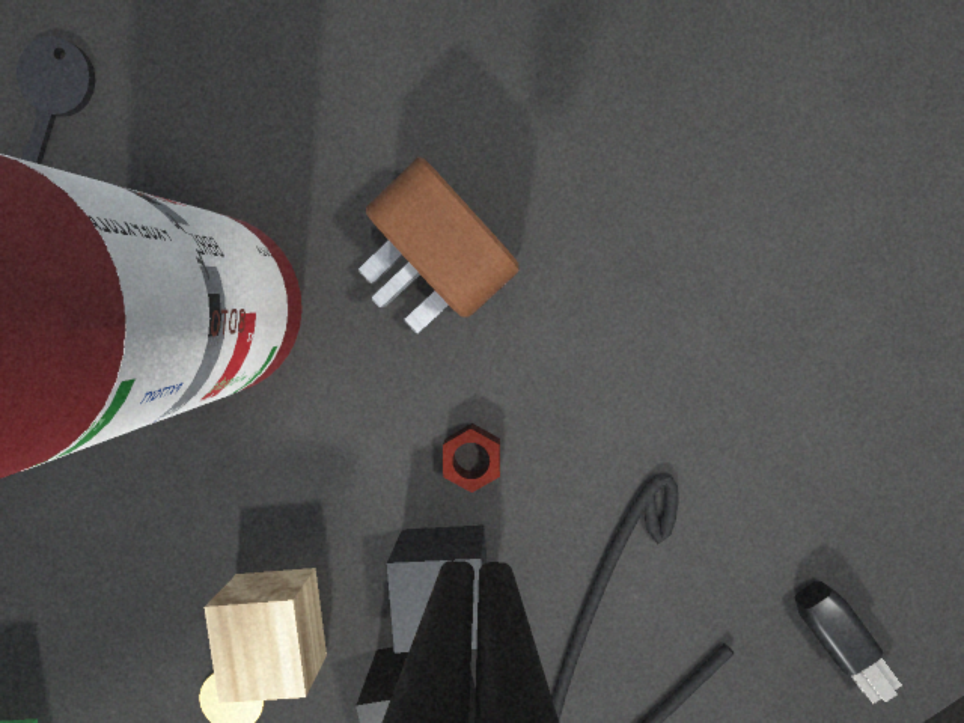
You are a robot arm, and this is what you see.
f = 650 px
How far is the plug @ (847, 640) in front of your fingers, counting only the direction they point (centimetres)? 8.8
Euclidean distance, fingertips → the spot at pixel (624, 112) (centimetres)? 16.4
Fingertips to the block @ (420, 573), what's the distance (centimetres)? 8.8
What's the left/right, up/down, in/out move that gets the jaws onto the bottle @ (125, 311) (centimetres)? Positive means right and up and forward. -6.6, 5.2, 0.7
